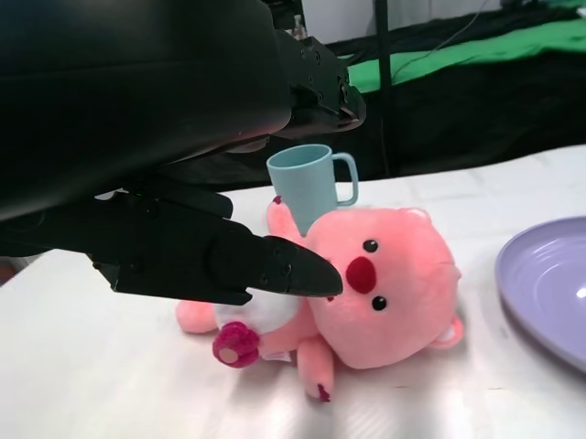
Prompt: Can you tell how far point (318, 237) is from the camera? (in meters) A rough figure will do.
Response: 0.25 m

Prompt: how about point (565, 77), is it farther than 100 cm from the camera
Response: no

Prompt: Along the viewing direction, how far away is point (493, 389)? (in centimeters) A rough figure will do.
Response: 25 cm

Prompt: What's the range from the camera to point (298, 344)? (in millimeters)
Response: 267 mm

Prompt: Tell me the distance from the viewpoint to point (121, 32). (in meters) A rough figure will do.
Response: 0.06 m

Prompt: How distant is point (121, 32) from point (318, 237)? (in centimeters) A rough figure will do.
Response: 20 cm

